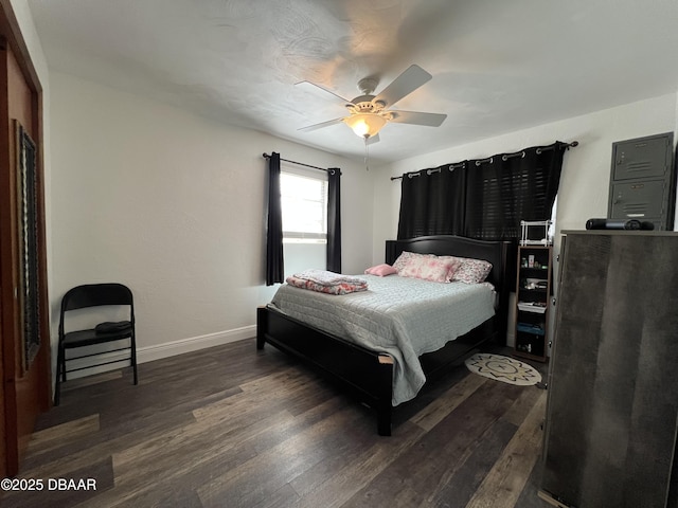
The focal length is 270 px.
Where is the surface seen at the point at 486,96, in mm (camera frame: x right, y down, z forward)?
(1274, -1356, 2328)

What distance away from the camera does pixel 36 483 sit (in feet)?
4.28

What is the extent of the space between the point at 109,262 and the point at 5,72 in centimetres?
149

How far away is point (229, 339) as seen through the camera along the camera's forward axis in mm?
3080

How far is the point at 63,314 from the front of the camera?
6.69ft

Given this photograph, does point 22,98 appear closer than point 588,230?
No

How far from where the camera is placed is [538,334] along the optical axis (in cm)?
277

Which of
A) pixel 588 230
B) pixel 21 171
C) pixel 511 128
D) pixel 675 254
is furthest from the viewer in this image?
pixel 511 128

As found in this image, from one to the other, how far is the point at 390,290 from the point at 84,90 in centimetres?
310

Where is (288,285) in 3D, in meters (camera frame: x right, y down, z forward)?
(-0.51, 0.32, 2.74)

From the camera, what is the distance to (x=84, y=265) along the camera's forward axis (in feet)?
7.41

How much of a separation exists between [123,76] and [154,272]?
165 cm

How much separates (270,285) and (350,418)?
6.28ft

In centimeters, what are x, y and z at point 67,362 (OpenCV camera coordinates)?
(-224, 90, 223)

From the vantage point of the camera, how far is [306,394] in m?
2.08

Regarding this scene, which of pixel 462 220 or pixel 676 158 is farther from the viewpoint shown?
pixel 462 220

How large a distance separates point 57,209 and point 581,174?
185 inches

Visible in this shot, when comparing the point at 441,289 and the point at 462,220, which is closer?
the point at 441,289

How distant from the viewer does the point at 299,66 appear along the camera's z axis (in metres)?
1.94

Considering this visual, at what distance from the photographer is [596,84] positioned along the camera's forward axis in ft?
6.93

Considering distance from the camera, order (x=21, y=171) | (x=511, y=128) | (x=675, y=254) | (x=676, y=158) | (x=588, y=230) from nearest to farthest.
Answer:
(x=675, y=254), (x=588, y=230), (x=21, y=171), (x=676, y=158), (x=511, y=128)

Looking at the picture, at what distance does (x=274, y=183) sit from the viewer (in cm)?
324

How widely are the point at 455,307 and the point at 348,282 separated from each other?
3.08 feet
